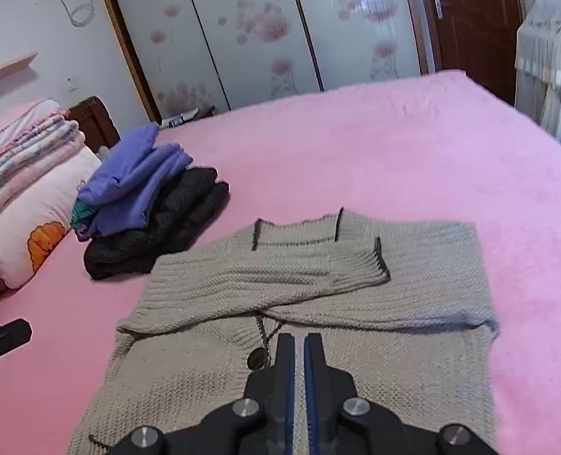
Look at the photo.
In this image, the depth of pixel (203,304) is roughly 469 millimetres.
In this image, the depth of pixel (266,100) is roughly 2213 millimetres.
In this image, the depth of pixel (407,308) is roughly 350 millimetres.
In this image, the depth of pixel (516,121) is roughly 678 millimetres.
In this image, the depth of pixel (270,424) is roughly 71 millimetres.
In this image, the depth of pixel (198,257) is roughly 567 millimetres.
